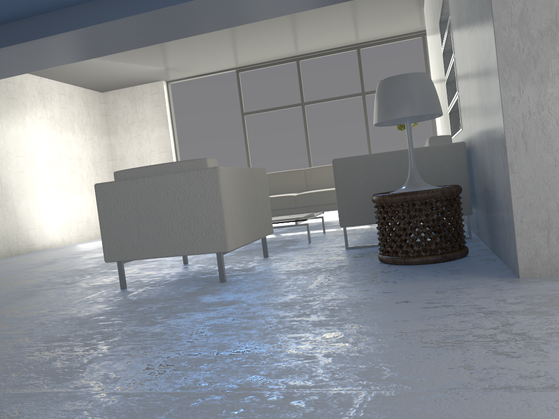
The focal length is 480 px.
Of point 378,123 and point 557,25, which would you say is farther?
point 378,123

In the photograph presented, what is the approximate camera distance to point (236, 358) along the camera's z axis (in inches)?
51.5

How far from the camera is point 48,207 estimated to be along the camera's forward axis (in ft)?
22.8

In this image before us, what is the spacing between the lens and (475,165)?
275 centimetres

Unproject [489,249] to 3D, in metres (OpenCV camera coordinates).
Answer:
(1.09, 0.21, 2.52)

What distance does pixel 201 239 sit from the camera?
8.18ft

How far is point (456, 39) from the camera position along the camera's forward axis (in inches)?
117

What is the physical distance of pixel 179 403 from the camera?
3.47 feet

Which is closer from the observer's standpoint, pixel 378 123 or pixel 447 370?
pixel 447 370

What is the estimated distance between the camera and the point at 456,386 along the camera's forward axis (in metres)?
0.98

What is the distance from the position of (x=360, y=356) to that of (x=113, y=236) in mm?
1811

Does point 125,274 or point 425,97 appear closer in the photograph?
point 425,97

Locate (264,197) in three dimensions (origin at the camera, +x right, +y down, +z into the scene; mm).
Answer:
(-96, -79, 3103)

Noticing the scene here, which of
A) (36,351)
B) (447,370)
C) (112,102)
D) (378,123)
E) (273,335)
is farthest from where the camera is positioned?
(112,102)

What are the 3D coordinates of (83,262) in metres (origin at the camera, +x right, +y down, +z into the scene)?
(-1.79, 0.48, 4.41)

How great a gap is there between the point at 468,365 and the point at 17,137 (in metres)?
6.89

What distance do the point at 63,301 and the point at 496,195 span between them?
2178 millimetres

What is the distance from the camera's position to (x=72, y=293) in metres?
2.73

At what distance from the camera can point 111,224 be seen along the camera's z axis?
2631 millimetres

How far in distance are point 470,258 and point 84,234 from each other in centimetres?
665

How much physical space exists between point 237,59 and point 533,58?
6157mm

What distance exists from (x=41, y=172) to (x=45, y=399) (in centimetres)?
645

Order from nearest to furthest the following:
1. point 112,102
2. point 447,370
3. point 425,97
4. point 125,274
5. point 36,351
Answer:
point 447,370 < point 36,351 < point 425,97 < point 125,274 < point 112,102
